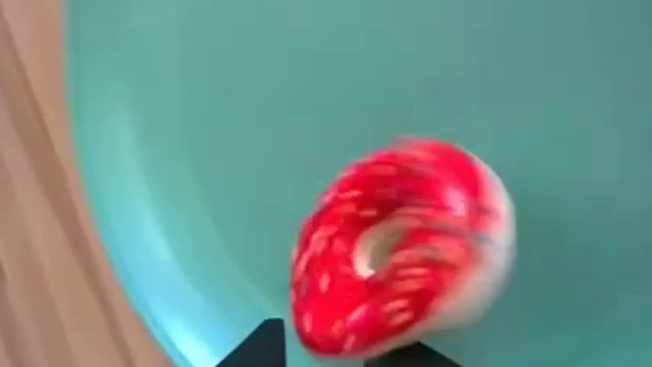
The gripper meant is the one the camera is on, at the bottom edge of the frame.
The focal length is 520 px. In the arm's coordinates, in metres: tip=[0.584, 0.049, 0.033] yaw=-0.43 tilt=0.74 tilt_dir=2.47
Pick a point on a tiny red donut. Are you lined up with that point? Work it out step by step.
Tiny red donut: pixel (402, 259)
Going straight down, the gripper lands at: (402, 316)
Gap right in the image ≈ 0.018 m
Gap up in the image ≈ 0.023 m
Image right, in the arm's axes = (cos(yaw), sin(yaw)) = (cos(-0.43), sin(-0.43)) = (0.909, -0.417)
Image up, in the arm's axes = (-sin(yaw), cos(yaw)) = (0.417, 0.909)
Move = gap right * image right + gap up * image up = 0.018 * (0.909, -0.417) + 0.023 * (0.417, 0.909) = (0.026, 0.013) m
Target = tip + move = (0.584, 0.049) + (0.026, 0.013) = (0.610, 0.062) m
Distance to move = sqrt(0.026^2 + 0.013^2) = 0.029 m
Lined up (within 0.02 m)? 0.029 >= 0.02, so no
